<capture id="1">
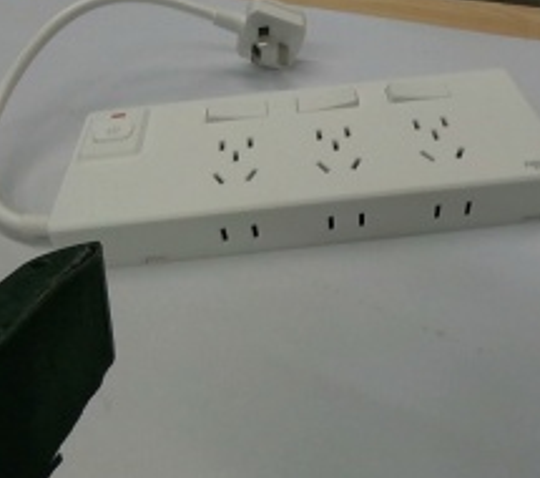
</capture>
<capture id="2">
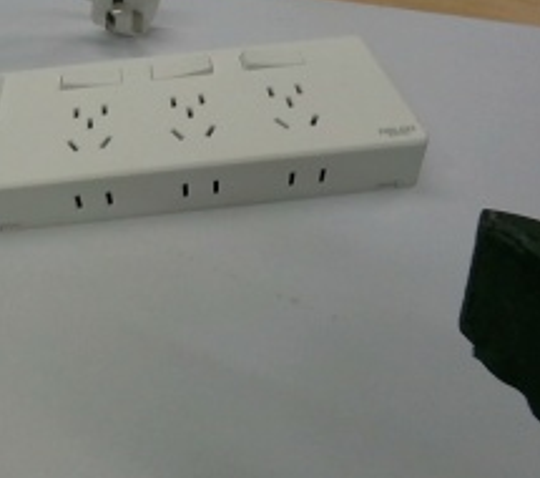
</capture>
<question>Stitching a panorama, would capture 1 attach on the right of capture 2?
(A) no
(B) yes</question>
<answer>A</answer>
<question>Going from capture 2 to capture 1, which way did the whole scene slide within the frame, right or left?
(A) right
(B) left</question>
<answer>A</answer>
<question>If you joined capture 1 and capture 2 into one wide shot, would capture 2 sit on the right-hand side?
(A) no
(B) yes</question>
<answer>B</answer>
